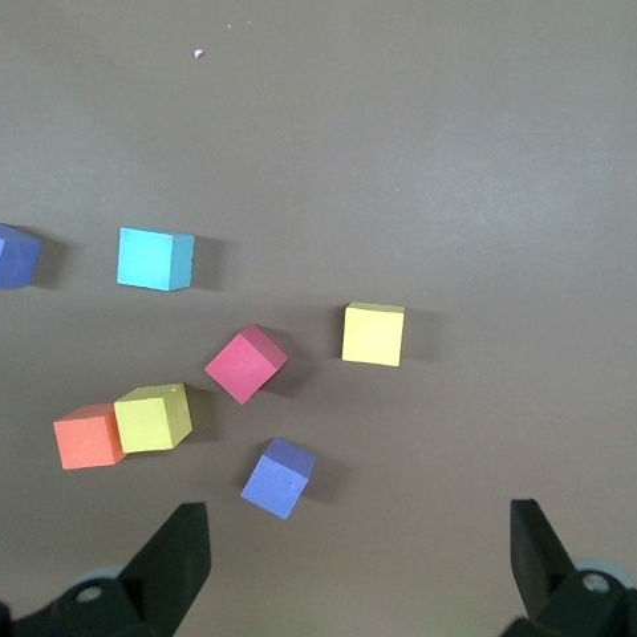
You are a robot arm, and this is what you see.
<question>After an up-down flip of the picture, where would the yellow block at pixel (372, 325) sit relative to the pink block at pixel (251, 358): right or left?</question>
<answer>Right</answer>
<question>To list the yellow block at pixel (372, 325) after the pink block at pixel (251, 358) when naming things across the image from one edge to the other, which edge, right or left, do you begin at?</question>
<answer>Left</answer>
